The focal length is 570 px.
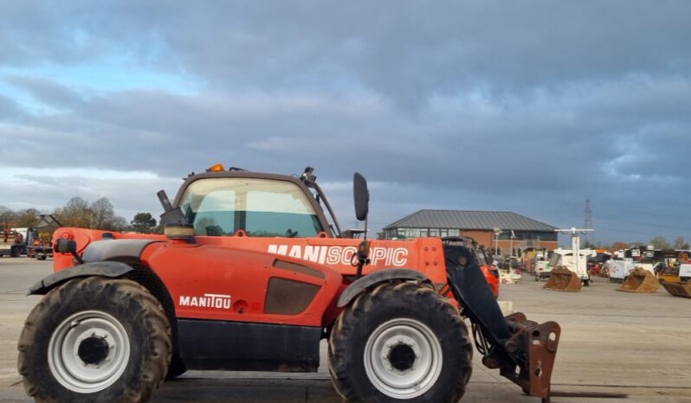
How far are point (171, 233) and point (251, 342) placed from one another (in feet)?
3.70

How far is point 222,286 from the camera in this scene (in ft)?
14.7

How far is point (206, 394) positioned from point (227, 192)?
2021mm

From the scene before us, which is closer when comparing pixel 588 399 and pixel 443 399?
pixel 443 399

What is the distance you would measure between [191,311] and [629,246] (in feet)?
279

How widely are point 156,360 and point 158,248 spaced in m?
0.91

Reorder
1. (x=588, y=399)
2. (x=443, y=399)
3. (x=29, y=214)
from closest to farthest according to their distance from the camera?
(x=443, y=399), (x=588, y=399), (x=29, y=214)

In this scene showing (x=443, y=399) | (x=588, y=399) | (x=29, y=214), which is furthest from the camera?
(x=29, y=214)

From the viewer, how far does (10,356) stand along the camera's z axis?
7695 millimetres

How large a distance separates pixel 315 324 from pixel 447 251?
1456 millimetres

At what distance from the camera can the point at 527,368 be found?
191 inches

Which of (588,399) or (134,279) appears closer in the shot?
(134,279)

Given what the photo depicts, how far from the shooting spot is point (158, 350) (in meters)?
4.27

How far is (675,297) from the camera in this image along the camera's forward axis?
2798 centimetres

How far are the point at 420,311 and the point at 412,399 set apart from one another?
656 mm

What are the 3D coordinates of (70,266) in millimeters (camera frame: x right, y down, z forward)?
(-2327, 553, 4828)

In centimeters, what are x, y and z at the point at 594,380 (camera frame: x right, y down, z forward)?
(306, 220, 702)

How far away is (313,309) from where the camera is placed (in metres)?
4.52

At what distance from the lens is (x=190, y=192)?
580 cm

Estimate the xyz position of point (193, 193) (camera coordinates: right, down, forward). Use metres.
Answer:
(-1.54, -0.08, 5.79)

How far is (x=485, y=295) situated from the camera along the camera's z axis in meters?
5.16

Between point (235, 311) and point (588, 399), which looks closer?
point (235, 311)

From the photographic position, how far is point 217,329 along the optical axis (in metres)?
4.46
